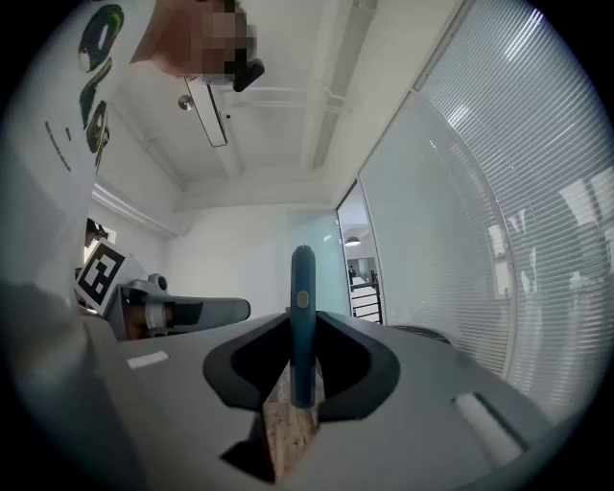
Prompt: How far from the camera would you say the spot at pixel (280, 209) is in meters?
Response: 2.45

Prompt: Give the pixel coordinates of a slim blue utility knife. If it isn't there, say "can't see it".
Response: (301, 315)

